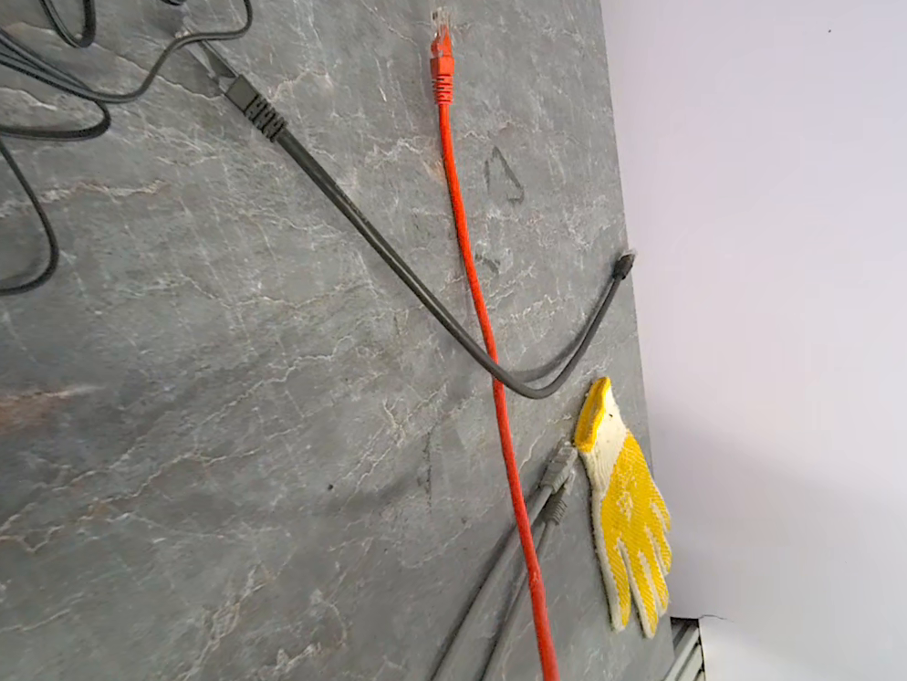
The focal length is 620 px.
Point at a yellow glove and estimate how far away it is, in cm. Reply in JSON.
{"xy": [630, 520], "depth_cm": 52.5}
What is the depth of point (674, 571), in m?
0.703
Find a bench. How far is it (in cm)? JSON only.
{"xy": [174, 464], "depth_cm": 20.6}
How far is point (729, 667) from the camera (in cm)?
69.1
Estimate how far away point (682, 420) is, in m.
0.673
